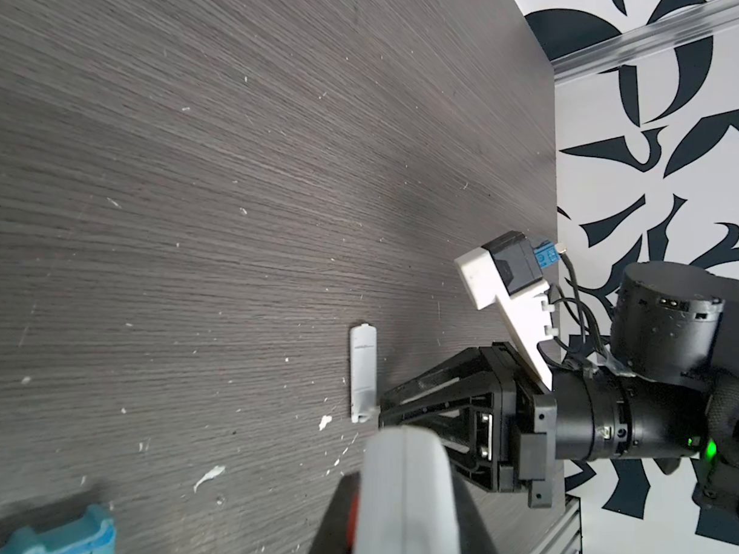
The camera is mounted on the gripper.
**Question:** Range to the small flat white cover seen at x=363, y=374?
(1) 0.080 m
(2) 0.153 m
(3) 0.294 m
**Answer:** 3

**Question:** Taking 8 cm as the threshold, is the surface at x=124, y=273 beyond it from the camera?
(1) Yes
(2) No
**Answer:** 1

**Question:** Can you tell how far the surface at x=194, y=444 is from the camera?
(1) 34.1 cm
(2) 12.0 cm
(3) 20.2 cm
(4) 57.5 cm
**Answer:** 3

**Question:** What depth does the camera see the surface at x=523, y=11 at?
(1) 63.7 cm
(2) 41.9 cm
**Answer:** 1

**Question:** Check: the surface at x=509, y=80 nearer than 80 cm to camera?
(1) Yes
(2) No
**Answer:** 1

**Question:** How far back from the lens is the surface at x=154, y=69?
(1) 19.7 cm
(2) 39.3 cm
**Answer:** 1

